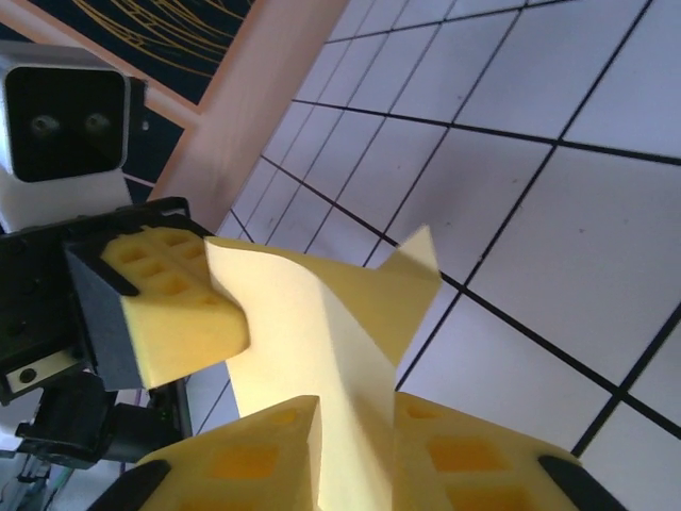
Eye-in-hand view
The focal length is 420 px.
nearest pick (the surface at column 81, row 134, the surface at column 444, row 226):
the surface at column 81, row 134
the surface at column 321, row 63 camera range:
619 mm
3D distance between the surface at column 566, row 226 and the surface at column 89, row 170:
223 mm
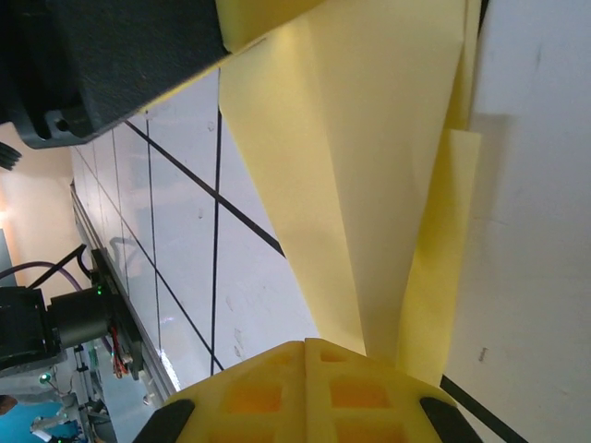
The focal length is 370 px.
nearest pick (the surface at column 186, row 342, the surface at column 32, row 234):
the surface at column 186, row 342
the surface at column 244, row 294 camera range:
164 mm
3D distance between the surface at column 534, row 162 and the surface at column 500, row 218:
12 mm
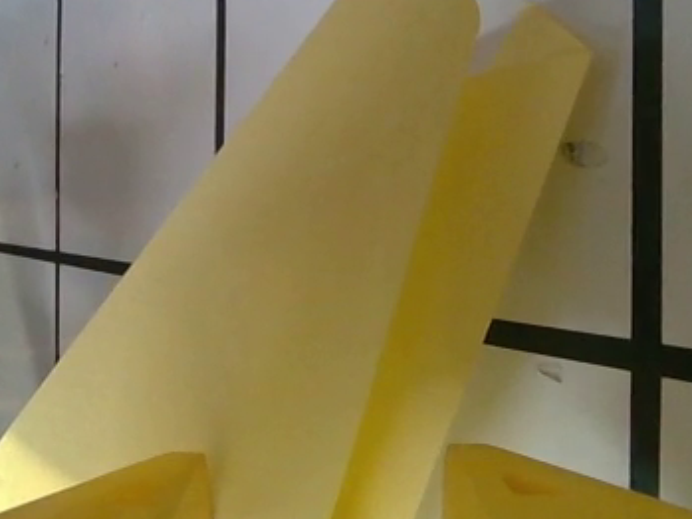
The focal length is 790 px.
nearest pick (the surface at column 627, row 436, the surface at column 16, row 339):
the surface at column 627, row 436
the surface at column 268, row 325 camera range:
106 mm
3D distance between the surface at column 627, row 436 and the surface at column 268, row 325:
48 mm
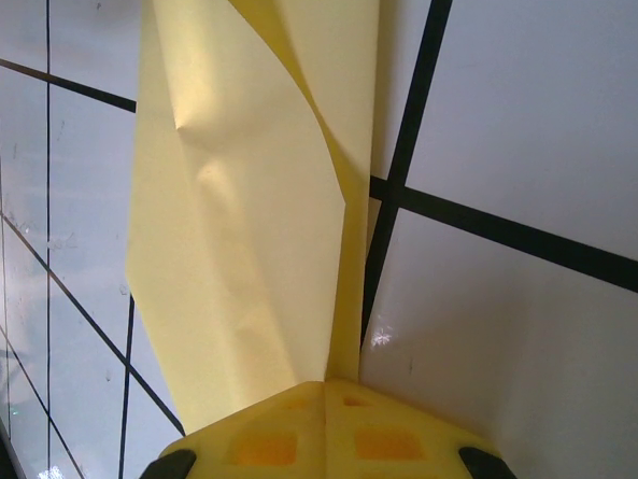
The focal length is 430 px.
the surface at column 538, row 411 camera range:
66 mm
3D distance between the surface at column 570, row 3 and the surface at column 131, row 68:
132 mm
